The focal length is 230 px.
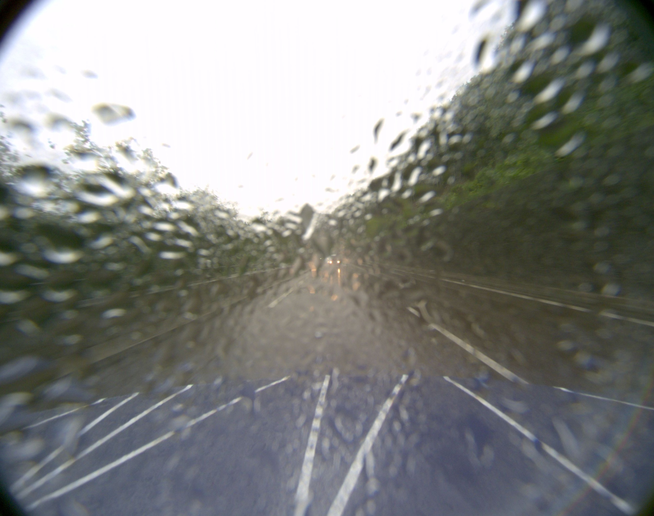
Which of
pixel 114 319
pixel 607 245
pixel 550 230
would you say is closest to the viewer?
pixel 114 319

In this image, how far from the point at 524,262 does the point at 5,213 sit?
2023 centimetres

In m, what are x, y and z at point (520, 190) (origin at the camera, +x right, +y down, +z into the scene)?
(8.86, -3.23, 10.58)

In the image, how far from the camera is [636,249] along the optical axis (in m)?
6.02

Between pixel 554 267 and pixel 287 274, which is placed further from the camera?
pixel 287 274

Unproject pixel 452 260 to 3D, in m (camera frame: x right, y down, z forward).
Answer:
(8.21, -0.03, 15.21)

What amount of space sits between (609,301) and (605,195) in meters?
3.41

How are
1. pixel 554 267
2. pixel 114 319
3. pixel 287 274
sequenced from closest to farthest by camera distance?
pixel 114 319, pixel 554 267, pixel 287 274

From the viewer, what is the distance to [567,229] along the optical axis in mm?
7988

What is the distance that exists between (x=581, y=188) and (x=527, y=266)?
122 inches

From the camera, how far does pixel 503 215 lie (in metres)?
11.3

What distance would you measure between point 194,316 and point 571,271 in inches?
460

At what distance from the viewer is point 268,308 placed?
7.71 meters

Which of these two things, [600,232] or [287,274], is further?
[287,274]

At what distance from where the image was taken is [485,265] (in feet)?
38.5

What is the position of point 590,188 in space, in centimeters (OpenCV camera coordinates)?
(862, -237, 754)

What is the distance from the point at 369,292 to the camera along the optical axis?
9.56 m

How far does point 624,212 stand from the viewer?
646 cm

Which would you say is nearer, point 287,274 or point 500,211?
point 500,211

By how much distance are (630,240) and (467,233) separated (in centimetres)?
791

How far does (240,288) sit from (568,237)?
39.8ft

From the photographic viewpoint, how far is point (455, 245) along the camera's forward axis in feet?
50.3

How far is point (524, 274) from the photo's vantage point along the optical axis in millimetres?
9244
